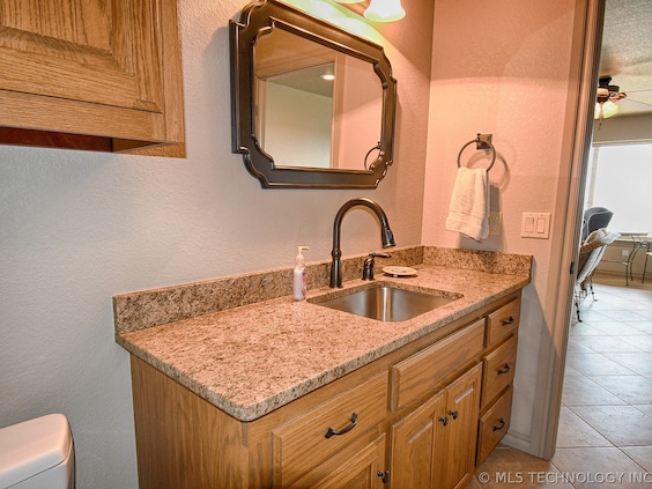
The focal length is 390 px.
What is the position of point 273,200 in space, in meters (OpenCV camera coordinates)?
(-0.18, -0.15, 1.36)

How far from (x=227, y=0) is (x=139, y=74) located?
67 cm

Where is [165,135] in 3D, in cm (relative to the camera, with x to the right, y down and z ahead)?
(-30, -20, 72)

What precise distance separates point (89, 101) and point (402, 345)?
2.84 ft

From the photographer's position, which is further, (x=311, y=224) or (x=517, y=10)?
(x=517, y=10)

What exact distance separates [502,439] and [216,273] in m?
1.72

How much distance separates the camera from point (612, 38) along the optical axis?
311 centimetres

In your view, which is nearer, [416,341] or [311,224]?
[416,341]

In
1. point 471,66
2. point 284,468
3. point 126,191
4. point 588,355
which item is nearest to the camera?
point 284,468

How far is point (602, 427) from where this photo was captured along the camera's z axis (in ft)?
7.09

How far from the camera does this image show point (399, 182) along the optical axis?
195cm

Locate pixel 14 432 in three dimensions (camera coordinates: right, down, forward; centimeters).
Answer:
(-63, 38, 79)

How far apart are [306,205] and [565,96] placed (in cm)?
124

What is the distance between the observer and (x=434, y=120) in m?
2.05

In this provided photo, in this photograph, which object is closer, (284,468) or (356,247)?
(284,468)

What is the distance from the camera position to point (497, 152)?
1.89 meters

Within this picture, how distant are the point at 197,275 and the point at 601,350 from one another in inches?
136

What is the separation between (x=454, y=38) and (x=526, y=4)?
0.33 metres

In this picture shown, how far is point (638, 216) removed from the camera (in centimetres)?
614

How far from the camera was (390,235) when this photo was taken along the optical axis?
1367 millimetres

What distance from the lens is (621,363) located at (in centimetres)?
299

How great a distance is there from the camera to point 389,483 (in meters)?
1.09

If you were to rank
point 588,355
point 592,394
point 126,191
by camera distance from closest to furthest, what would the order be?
point 126,191
point 592,394
point 588,355
